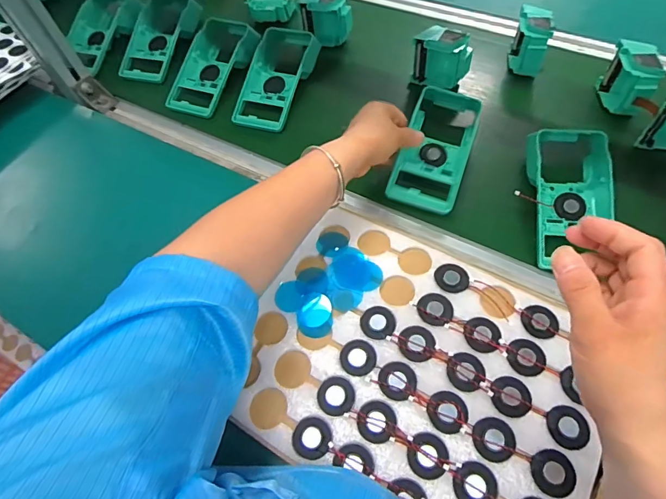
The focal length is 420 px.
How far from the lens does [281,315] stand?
421 mm

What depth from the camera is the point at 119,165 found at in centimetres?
84.9

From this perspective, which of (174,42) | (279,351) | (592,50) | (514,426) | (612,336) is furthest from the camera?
(174,42)

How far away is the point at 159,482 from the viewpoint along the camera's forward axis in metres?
0.22

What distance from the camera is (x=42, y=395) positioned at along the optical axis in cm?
22.8

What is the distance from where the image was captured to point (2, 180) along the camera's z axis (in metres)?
0.68

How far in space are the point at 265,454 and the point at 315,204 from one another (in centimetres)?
22.4

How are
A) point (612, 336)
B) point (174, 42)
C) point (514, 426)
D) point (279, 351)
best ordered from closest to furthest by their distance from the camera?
point (612, 336), point (514, 426), point (279, 351), point (174, 42)

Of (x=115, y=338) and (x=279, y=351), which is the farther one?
(x=279, y=351)

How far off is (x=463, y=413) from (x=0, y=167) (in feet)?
2.51

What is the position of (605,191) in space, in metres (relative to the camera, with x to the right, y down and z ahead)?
(0.319, -0.068, 0.483)

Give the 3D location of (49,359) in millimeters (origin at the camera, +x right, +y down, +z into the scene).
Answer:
(-167, 65, 249)

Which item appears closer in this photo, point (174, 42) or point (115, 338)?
point (115, 338)

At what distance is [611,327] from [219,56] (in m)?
0.74

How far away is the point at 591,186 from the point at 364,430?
15.81 inches

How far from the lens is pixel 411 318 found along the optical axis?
0.40 metres

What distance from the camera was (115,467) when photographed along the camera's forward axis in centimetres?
20.9

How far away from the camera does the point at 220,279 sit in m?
0.30

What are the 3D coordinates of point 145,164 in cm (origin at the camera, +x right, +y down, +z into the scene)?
(-39.5, -17.9, 88.9)

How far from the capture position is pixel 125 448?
217mm

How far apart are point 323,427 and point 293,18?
73.1 centimetres

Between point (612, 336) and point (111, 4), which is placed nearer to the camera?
point (612, 336)

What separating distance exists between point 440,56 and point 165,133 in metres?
0.43
